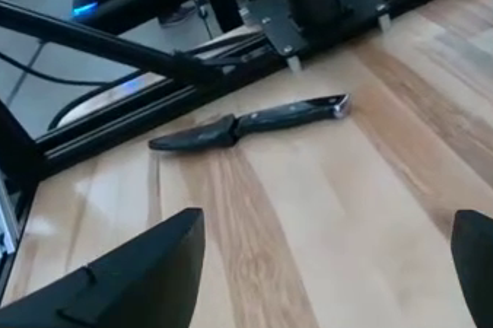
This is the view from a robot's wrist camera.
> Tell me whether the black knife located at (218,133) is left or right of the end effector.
left
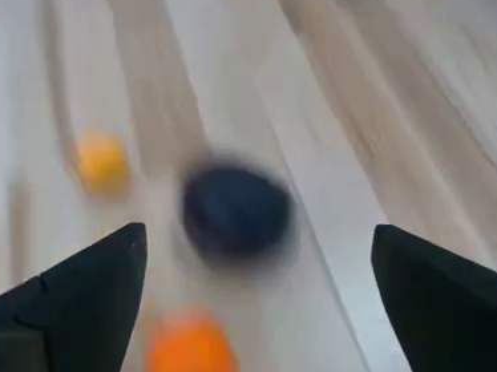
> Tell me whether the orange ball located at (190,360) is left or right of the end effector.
left
